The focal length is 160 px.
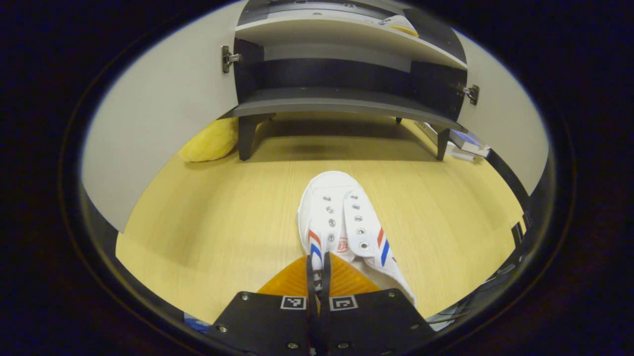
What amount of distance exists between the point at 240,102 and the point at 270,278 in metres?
0.308

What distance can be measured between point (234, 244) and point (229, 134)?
0.223 m

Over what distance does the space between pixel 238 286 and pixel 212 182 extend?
0.658 feet

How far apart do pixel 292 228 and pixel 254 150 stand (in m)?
0.211

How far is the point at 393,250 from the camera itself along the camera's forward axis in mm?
158

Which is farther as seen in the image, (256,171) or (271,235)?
(256,171)

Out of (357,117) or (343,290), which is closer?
(343,290)

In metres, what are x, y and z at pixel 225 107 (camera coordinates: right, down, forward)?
(-0.128, -0.115, 0.170)

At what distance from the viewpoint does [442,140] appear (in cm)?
28.8

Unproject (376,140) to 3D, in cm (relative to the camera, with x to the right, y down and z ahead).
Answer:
(14.7, -10.9, 35.6)

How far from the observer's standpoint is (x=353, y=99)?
241 millimetres

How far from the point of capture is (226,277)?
0.125m

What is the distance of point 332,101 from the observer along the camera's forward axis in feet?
0.701

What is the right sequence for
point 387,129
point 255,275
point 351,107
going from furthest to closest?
point 387,129 > point 351,107 > point 255,275

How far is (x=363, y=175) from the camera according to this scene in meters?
0.261

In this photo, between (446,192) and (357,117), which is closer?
(446,192)

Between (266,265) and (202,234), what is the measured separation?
0.107 m

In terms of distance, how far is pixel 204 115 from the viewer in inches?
5.10

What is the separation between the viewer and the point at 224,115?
0.638ft

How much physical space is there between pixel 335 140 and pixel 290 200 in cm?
20.1

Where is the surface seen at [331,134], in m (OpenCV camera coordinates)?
(0.034, -0.123, 0.364)

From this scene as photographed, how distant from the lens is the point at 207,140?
0.759 ft

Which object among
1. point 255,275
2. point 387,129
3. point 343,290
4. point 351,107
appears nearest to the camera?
point 343,290
